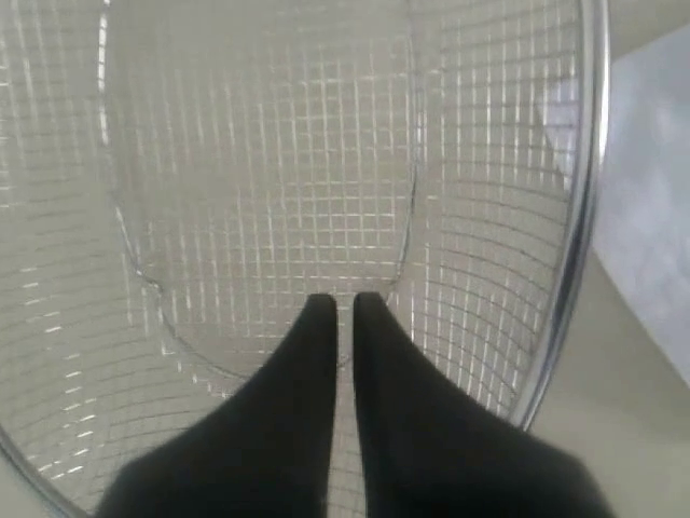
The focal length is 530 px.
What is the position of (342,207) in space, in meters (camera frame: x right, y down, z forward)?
(0.000, -0.011, 0.212)

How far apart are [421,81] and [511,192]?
5.4 cm

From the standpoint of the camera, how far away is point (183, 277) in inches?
9.04

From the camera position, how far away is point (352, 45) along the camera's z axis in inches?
7.88

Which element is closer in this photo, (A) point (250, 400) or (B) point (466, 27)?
(A) point (250, 400)

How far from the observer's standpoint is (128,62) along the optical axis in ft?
0.714

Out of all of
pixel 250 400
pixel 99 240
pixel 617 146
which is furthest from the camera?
pixel 99 240

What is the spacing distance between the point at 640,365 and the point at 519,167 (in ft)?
0.280

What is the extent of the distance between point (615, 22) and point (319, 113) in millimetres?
108

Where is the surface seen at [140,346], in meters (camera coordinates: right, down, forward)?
(-0.090, 0.050, 0.239)

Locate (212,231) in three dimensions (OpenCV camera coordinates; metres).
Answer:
(-0.054, -0.002, 0.223)

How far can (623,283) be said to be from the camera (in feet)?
0.639

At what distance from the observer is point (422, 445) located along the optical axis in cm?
6.8

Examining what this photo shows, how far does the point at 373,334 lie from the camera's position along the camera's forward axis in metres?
0.104

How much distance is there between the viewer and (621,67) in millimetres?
185

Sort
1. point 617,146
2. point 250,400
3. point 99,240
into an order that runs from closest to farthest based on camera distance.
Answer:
point 250,400
point 617,146
point 99,240

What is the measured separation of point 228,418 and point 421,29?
16.3 cm

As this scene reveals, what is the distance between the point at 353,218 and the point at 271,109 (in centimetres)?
5.4

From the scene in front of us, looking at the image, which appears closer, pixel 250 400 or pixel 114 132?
pixel 250 400

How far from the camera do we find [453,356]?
21.3 cm

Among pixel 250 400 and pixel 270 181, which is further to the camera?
pixel 270 181

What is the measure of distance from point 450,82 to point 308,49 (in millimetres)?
55

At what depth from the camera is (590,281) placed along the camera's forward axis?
197 millimetres
